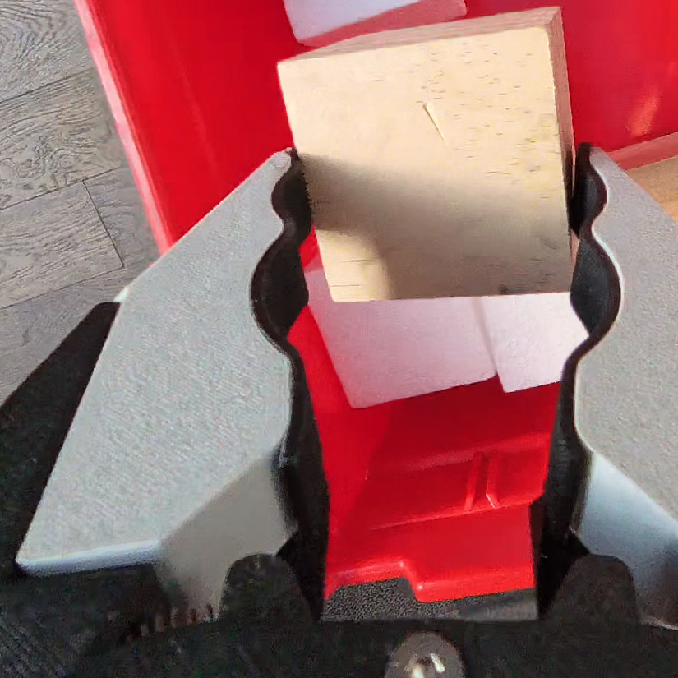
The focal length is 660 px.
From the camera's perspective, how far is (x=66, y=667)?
65mm

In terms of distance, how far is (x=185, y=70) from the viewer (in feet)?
0.581

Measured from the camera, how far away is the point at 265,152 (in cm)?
20.6

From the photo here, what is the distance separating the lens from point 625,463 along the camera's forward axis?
69 mm

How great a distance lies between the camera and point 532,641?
0.056 m

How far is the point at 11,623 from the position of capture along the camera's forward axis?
68mm
